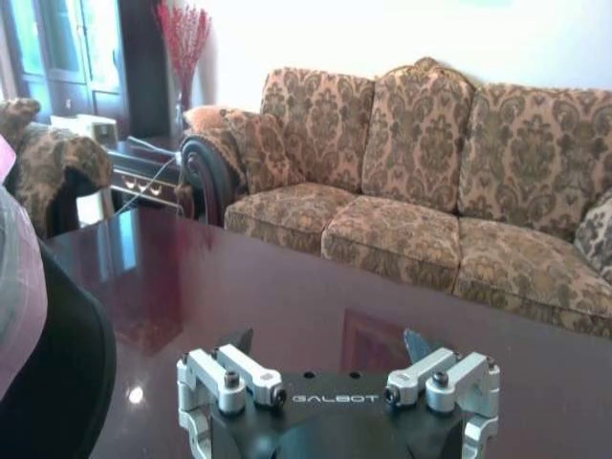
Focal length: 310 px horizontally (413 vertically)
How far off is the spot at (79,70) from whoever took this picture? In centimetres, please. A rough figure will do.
That's 261 centimetres.
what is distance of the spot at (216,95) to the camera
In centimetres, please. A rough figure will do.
258 centimetres or so.
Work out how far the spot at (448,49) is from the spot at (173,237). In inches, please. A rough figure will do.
The distance is about 69 inches.
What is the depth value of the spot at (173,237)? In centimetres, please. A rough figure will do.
It's about 102 centimetres away.
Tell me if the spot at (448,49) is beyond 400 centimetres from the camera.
Nope.
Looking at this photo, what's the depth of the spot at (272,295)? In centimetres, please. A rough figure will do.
Estimated at 79 centimetres.
